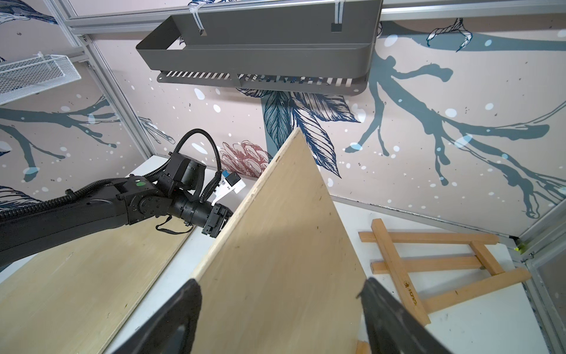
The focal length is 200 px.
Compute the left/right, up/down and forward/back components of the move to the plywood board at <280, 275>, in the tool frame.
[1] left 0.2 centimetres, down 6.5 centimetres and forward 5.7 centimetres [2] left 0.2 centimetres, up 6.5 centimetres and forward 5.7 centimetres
[1]
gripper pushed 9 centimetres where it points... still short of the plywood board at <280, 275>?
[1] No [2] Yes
[1]
